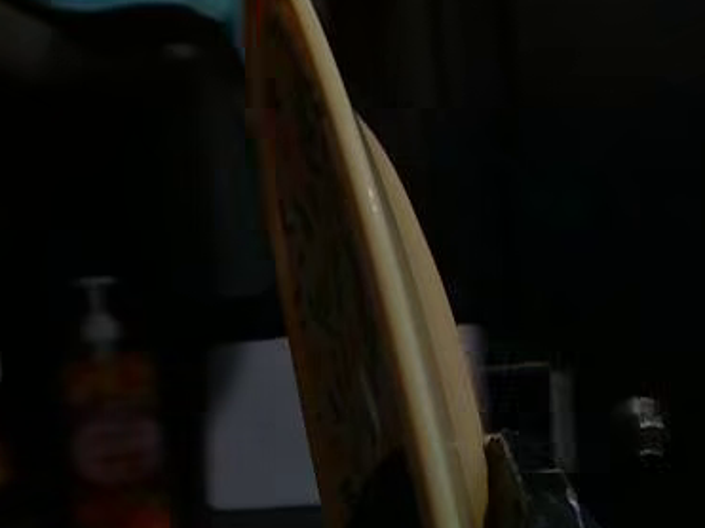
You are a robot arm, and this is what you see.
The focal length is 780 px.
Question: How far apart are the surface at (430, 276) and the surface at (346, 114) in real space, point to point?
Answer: 3.7cm

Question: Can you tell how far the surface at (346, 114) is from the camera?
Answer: 9.8cm

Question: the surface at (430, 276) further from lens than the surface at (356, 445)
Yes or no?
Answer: No

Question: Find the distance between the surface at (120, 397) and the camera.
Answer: 64.5cm

